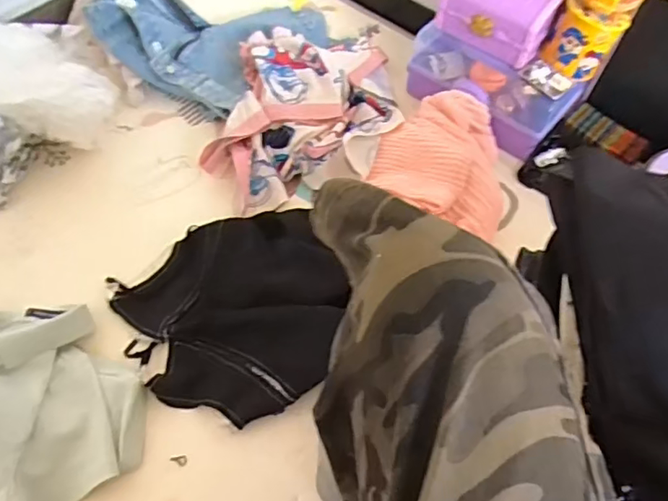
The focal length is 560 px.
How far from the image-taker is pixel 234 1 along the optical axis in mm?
1080

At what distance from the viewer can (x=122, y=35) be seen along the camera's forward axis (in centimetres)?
93.6

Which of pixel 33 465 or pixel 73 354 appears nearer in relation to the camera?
pixel 33 465

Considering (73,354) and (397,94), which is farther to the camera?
(397,94)

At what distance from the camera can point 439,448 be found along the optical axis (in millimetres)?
275

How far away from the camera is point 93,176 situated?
2.876ft

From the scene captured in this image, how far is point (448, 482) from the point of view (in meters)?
0.275

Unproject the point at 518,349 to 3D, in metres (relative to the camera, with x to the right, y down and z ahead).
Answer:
(0.094, 0.050, 0.285)

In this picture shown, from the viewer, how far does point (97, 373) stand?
0.690 meters

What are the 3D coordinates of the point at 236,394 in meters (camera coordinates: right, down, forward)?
(-0.122, 0.180, 0.702)

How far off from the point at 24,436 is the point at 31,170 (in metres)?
0.434

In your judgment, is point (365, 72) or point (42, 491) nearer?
point (42, 491)

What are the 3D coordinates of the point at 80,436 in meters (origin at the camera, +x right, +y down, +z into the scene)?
(-0.298, 0.219, 0.662)

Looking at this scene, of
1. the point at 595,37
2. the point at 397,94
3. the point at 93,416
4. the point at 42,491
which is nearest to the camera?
the point at 42,491

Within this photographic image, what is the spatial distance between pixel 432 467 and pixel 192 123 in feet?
2.579

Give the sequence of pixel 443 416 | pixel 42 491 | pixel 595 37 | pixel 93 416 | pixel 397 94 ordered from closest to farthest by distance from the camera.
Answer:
1. pixel 443 416
2. pixel 42 491
3. pixel 93 416
4. pixel 595 37
5. pixel 397 94

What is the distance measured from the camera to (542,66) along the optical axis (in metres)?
0.868

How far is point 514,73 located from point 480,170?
0.606 feet

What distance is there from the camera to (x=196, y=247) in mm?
792

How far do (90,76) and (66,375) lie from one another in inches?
17.43

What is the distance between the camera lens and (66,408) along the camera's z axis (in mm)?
670

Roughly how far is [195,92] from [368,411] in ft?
2.511

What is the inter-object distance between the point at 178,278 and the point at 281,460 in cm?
28.6
